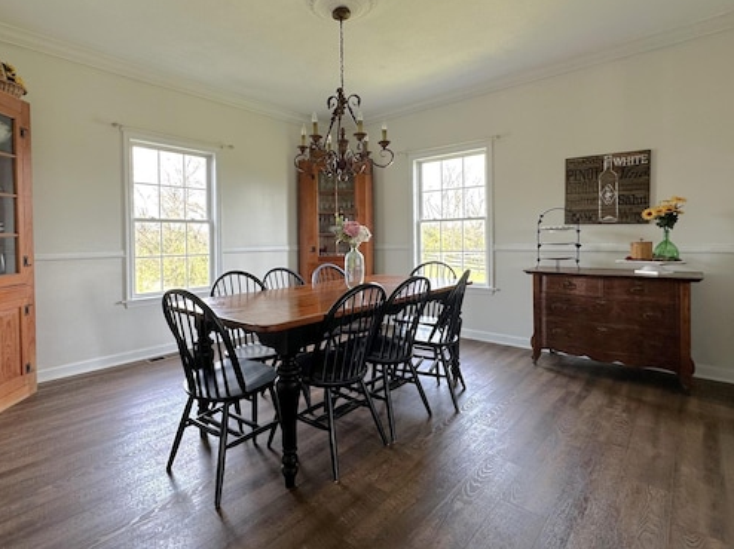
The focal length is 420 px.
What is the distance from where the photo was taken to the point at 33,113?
3061mm

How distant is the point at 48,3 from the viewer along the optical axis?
2.56 metres

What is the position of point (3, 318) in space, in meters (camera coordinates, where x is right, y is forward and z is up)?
(-2.53, 2.75, -0.30)

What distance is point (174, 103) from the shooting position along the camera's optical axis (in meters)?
4.00

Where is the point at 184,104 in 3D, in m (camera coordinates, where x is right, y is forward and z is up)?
(-1.89, 4.08, 1.76)

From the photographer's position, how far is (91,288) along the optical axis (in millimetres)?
3552

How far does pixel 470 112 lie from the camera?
463cm

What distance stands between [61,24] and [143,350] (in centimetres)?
284

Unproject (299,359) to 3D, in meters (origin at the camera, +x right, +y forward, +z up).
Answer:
(-0.42, 2.56, -0.50)

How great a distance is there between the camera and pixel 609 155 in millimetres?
3902

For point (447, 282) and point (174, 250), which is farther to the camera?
point (174, 250)

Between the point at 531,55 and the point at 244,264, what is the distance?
3.56 metres

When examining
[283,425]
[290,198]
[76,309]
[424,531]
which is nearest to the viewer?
[424,531]

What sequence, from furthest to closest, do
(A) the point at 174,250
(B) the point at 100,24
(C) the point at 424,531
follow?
(A) the point at 174,250 > (B) the point at 100,24 > (C) the point at 424,531

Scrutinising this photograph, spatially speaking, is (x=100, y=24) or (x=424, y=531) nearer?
(x=424, y=531)

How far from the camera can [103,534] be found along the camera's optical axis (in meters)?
1.70

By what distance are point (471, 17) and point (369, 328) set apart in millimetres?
2405

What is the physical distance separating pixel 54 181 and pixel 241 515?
3.06 meters

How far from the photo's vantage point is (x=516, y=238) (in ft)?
14.7

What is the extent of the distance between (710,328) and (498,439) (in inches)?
90.1

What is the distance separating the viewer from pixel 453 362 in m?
3.32

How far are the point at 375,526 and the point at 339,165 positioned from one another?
216cm

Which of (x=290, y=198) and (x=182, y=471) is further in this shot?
(x=290, y=198)
